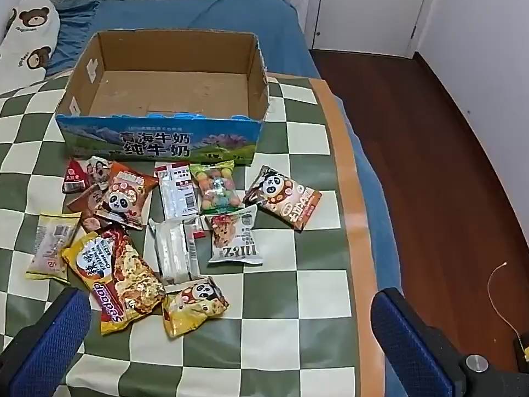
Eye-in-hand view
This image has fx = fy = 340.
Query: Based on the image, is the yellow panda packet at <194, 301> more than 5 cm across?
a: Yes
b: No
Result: a: Yes
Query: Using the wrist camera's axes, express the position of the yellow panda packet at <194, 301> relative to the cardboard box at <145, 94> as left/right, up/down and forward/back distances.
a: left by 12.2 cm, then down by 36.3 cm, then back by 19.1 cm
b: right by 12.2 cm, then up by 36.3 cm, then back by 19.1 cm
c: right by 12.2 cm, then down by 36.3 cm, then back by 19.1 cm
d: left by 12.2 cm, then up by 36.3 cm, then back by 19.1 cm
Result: c: right by 12.2 cm, then down by 36.3 cm, then back by 19.1 cm
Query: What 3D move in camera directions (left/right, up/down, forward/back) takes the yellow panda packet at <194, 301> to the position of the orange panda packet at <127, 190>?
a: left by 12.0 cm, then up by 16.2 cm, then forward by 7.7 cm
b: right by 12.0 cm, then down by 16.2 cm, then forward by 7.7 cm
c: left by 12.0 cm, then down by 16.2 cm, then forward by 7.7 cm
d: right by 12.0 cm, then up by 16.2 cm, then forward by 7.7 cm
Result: a: left by 12.0 cm, then up by 16.2 cm, then forward by 7.7 cm
